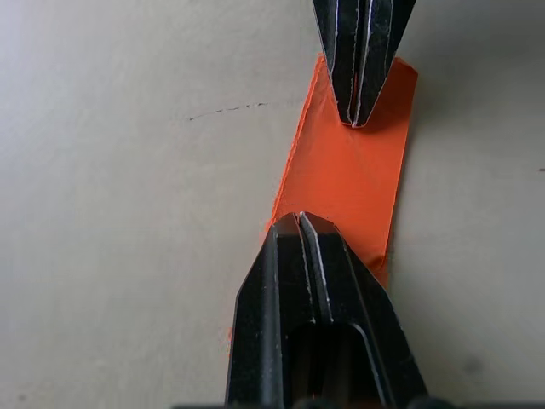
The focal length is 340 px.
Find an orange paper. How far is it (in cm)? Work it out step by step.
Pixel: (343, 169)
Edge pixels: (289, 156), (399, 173)
Size in the image = √((399 − 289)² + (173 − 156)²) = 111 px
True size ≈ 3.7 cm
Distance = focal length × true size ÷ size in the image = 340 × 3.7 ÷ 111 = 11.3 cm
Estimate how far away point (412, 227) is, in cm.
10.1
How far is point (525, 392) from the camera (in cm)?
8.1
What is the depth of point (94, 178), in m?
0.120
